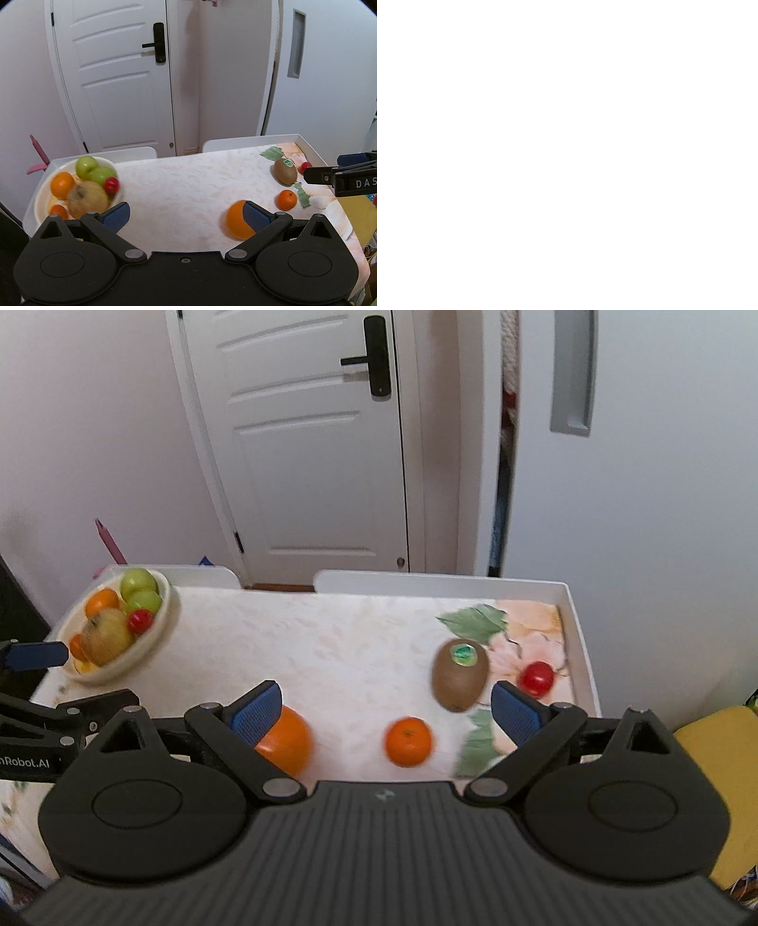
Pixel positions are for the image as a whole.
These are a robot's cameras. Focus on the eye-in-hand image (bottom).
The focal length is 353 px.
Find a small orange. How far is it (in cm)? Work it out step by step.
Pixel: (408, 741)
Endpoints: (383, 742), (434, 742)
Size in the image = 434 - 383 = 51 px
Actual size ≈ 3.7 cm
Distance = focal length × actual size / size in the image = 353 × 3.7 / 51 = 25.6 cm
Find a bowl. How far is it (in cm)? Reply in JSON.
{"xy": [157, 628], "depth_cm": 34.6}
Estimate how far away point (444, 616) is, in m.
0.361
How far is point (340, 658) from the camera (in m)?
0.333
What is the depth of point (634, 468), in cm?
29.5
